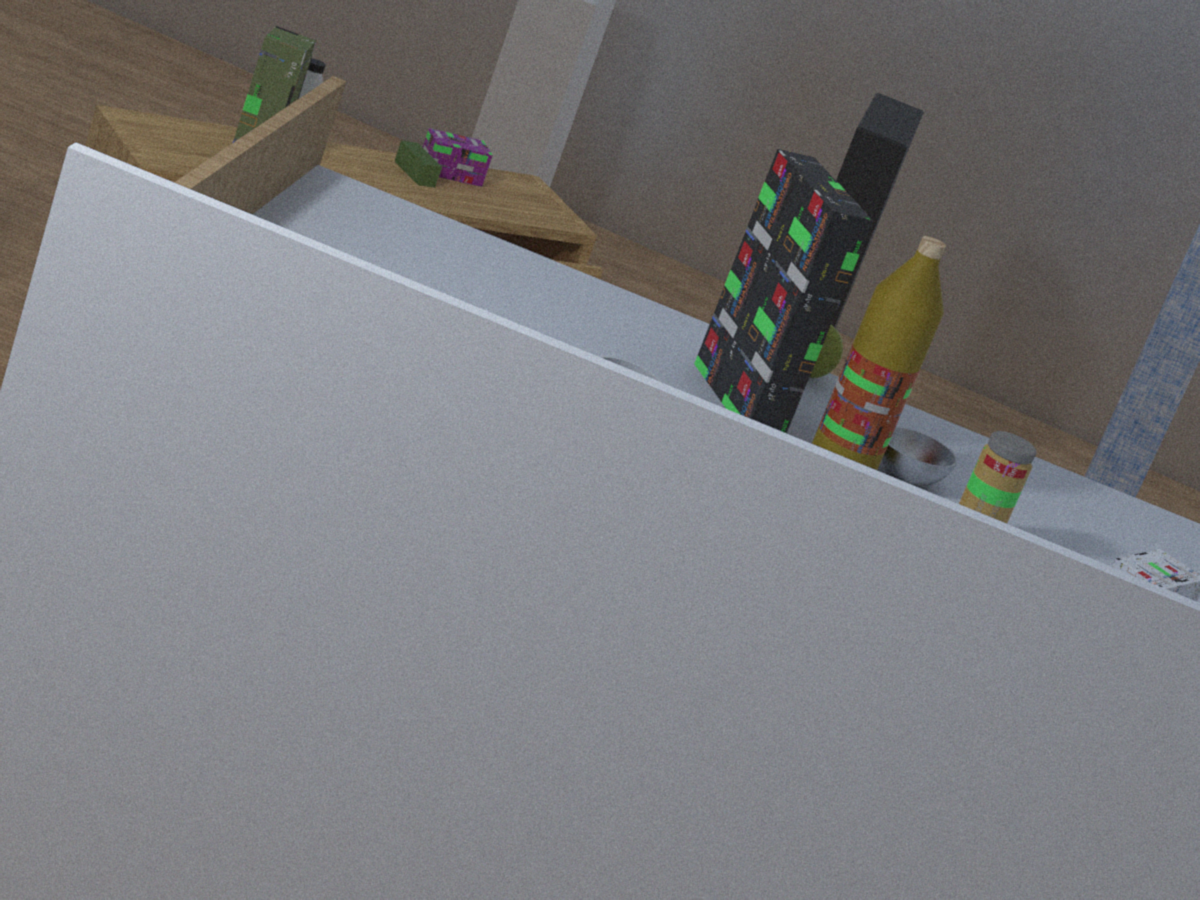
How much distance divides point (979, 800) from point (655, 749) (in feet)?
1.086

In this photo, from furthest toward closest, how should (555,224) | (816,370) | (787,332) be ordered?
(555,224), (816,370), (787,332)

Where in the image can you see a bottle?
[884, 359]

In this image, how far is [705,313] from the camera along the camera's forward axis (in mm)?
6419

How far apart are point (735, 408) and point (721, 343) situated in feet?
0.351

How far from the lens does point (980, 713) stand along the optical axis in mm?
2686

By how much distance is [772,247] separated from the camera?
3371 mm

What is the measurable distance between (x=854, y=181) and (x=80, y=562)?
2.379 meters

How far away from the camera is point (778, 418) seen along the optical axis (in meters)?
3.359

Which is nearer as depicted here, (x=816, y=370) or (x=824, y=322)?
(x=824, y=322)

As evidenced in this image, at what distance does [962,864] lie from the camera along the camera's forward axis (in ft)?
9.004

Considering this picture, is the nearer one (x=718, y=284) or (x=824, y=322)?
(x=824, y=322)

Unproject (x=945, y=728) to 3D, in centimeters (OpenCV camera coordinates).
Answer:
(34.3, 27.7, 269.9)

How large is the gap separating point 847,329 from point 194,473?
156.74 inches

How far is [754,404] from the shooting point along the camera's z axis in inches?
131.77

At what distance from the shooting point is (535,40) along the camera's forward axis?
5837mm

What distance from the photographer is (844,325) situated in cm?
661.5

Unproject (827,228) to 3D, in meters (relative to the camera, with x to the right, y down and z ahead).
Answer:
(0.272, -0.265, 3.249)

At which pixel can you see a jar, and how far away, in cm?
[999,476], 325.2 cm
